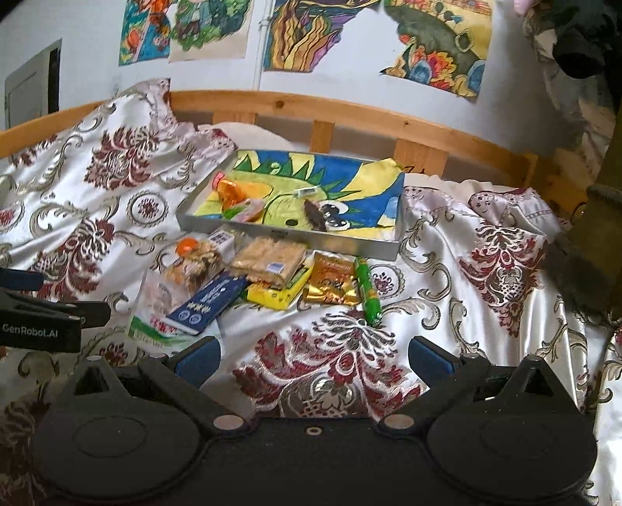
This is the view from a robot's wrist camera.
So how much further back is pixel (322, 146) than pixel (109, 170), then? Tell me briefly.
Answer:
Close to 16.8 centimeters.
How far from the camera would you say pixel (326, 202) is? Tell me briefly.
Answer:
49.5 centimeters, roughly.
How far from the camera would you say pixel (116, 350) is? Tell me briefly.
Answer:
Roughly 21.4 centimeters from the viewpoint.
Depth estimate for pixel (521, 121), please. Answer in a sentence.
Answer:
Its depth is about 50.1 centimeters.
